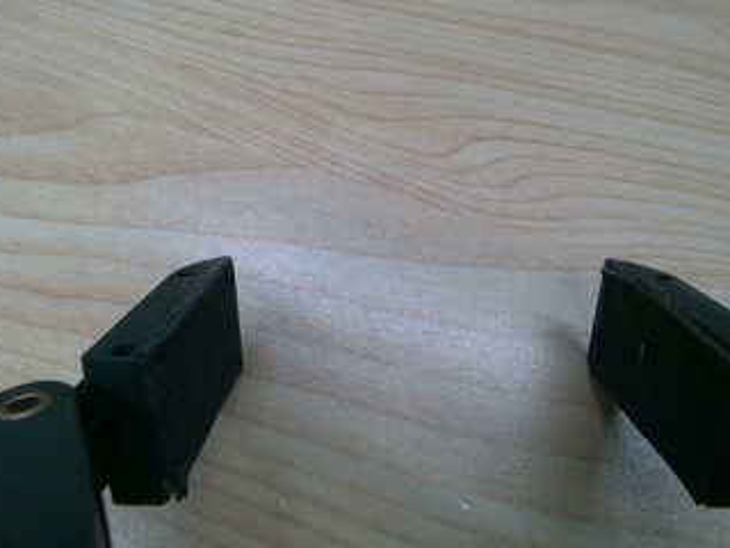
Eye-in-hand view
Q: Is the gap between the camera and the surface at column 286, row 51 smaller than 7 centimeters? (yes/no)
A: no
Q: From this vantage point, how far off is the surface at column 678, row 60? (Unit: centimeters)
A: 14.4 centimeters
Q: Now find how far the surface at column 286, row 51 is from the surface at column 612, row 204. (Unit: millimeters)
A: 101 millimeters
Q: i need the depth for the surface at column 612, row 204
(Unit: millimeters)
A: 121 millimeters
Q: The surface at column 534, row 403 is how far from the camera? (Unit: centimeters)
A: 9.9 centimeters
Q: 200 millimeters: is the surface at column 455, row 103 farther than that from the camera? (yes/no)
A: no
